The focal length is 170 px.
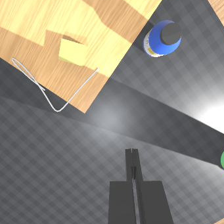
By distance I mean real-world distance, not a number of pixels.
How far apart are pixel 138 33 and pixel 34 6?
0.221 m

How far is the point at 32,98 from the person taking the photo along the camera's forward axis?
405 mm

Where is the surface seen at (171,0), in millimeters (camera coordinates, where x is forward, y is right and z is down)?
(343, 120, -227)

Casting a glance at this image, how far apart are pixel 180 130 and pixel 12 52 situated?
43.1 centimetres

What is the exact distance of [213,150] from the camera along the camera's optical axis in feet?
1.390

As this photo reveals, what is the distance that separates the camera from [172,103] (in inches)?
15.61

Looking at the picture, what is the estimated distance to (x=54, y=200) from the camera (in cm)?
48.0

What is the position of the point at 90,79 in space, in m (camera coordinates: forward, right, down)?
(0.386, -0.048, -0.075)

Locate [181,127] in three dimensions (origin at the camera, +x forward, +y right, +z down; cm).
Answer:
(41.1, 17.3, 3.8)

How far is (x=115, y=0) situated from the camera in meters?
0.344

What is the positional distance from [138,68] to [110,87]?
0.253 feet

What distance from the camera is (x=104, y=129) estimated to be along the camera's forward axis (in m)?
0.419

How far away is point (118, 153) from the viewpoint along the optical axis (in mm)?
435

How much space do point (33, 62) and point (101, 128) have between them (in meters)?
0.217

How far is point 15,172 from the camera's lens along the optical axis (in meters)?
0.460

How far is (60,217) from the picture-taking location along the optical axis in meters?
0.496
